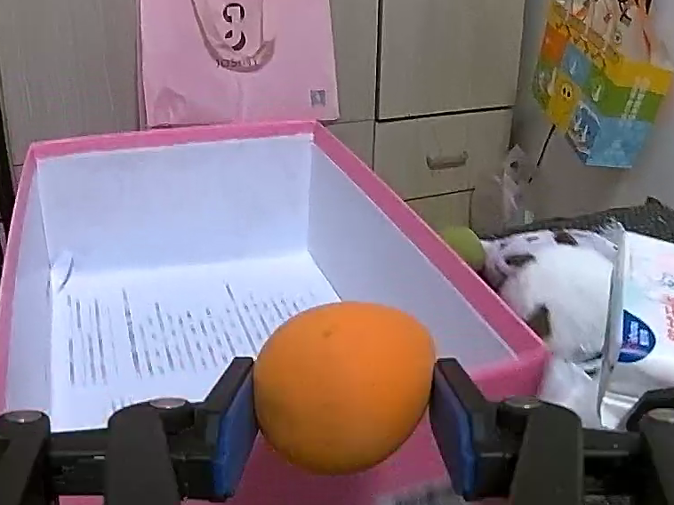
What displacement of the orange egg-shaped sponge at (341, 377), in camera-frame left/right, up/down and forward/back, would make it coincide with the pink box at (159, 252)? left by 5.2 in, up by 0.3 in, forward by 13.8 in
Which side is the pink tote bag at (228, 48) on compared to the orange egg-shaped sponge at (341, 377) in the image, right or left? left
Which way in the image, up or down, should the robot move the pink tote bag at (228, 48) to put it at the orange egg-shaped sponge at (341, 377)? down
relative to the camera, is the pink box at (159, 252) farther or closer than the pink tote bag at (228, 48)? closer
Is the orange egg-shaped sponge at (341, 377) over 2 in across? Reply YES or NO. NO
